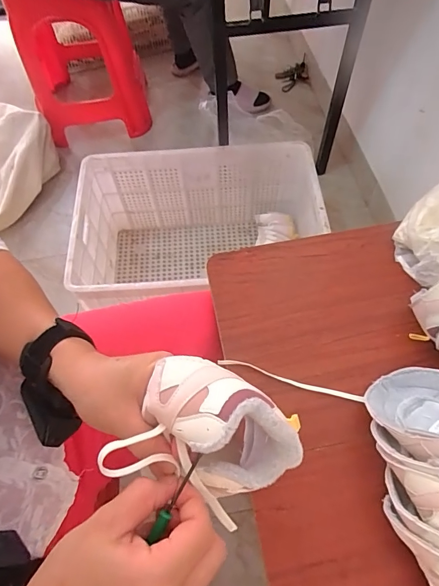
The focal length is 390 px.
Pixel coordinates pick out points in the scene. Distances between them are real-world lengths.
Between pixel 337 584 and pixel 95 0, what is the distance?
56.60 inches

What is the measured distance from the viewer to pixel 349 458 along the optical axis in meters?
0.436

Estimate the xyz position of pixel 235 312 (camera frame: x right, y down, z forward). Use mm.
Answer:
(22, 27, 534)

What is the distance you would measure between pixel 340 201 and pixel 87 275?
921 mm

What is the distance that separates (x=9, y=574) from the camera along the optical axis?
245 mm

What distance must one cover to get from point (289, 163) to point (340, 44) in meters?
0.839

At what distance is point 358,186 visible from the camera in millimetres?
1354

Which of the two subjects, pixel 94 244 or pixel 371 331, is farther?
pixel 94 244

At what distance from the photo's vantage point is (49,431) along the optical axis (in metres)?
0.349

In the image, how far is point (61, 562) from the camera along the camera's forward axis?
214 mm

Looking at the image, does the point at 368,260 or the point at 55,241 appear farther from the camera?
the point at 55,241

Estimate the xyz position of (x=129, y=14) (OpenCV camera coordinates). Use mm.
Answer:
(-376, -1171, 1672)

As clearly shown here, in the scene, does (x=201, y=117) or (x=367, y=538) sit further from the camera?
(x=201, y=117)

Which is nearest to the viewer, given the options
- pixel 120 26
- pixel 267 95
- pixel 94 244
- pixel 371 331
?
pixel 371 331

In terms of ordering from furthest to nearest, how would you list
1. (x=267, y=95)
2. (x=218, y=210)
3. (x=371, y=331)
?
(x=267, y=95)
(x=218, y=210)
(x=371, y=331)

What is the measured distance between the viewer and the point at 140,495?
0.802 feet

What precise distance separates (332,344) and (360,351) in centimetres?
3.7

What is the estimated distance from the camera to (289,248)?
0.581 metres

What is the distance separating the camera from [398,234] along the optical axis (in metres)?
0.563

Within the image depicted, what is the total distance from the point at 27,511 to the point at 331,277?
0.445m

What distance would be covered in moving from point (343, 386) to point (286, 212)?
787 millimetres

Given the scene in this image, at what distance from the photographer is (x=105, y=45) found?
1.265m

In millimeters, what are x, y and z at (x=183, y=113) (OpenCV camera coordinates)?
(-140, -711, 1564)
